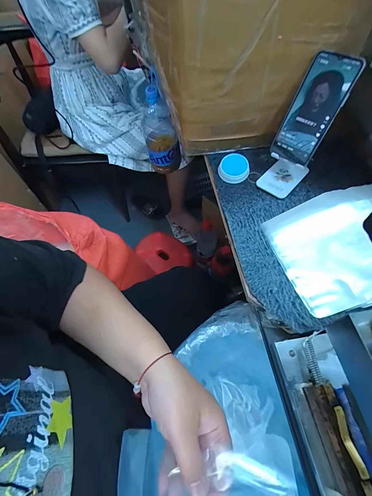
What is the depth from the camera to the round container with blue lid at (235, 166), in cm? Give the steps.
Opposite edges: (217, 169), (249, 169)
Physical size across the line of sight: about 6.7 cm
Apparent size = 249 - 217 = 32 px
Focal length: about 240 px
Depth = focal length * physical size / apparent size = 240 * 6.7 / 32 = 50.2 cm
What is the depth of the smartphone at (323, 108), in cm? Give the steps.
Opposite edges: (344, 55), (286, 159)
Physical size across the line of sight: about 20.2 cm
Apparent size = sqrt((344 - 286)^2 + (159 - 55)^2) = 119 px
Depth = focal length * physical size / apparent size = 240 * 20.2 / 119 = 40.7 cm
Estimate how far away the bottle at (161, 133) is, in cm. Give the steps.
Opposite edges: (148, 85), (169, 173)
Physical size across the line of sight: about 26.3 cm
Apparent size = sqrt((169 - 148)^2 + (173 - 85)^2) = 90 px
Depth = focal length * physical size / apparent size = 240 * 26.3 / 90 = 70.1 cm
